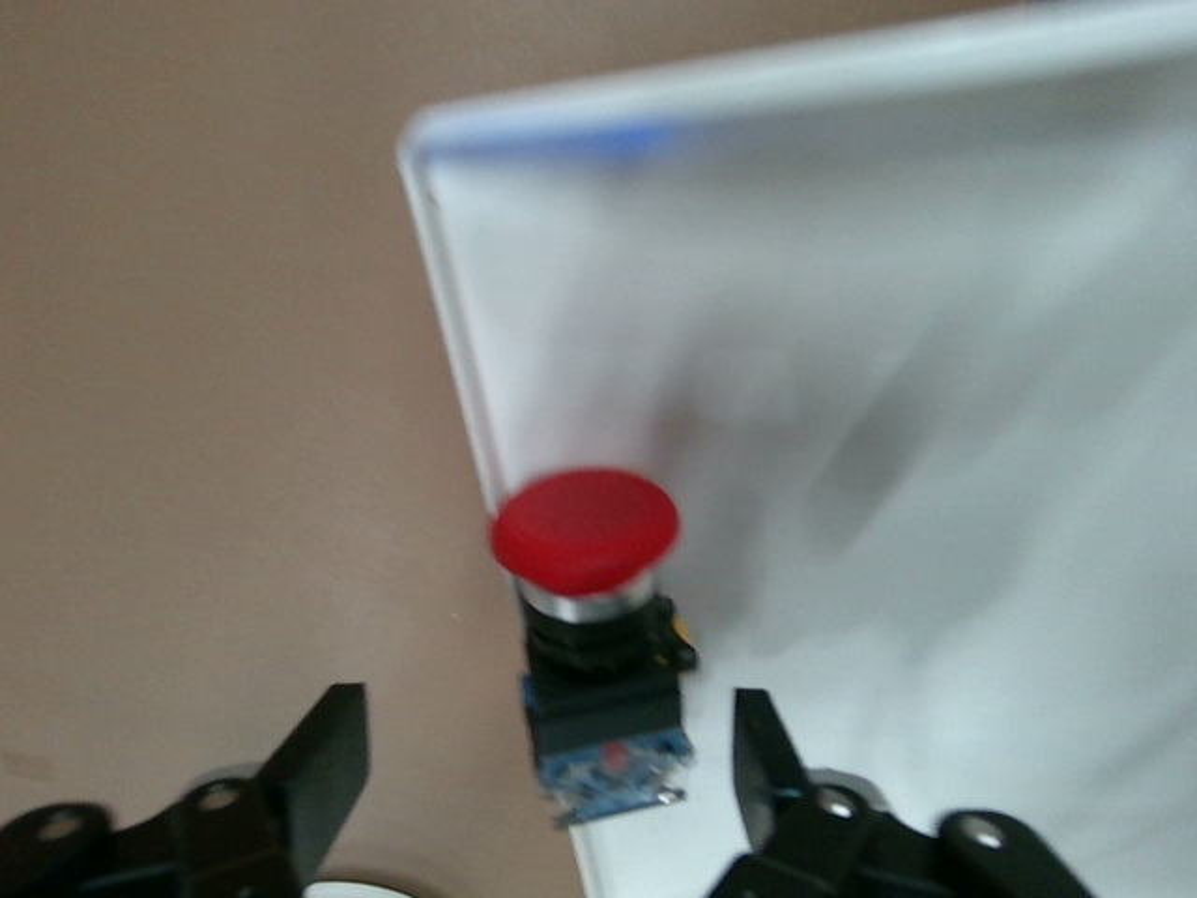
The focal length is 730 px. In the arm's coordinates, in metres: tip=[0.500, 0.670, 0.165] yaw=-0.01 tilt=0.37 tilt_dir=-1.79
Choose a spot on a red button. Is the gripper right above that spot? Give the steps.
Red button: at (580, 532)
Spot straight below the gripper: (590, 495)
Offset right in the image ≈ -0.003 m
Offset up in the image ≈ -0.005 m
Image right, in the arm's axes = (cos(yaw), sin(yaw)) = (cos(-0.01), sin(-0.01)) = (1.000, -0.010)
Image up, in the arm's axes = (-sin(yaw), cos(yaw)) = (0.010, 1.000)
Move = offset right × image right + offset up × image up = -0.003 × (1.000, -0.010) + (-0.005) × (0.010, 1.000) = (-0.003, -0.005) m
Target = tip + move = (0.500, 0.670) + (-0.003, -0.005) = (0.497, 0.665) m
Distance to move = √((-0.003)² + (-0.005)²) = 0.006 m
Lined up (within 0.02 m)? 0.006 < 0.02, so yes
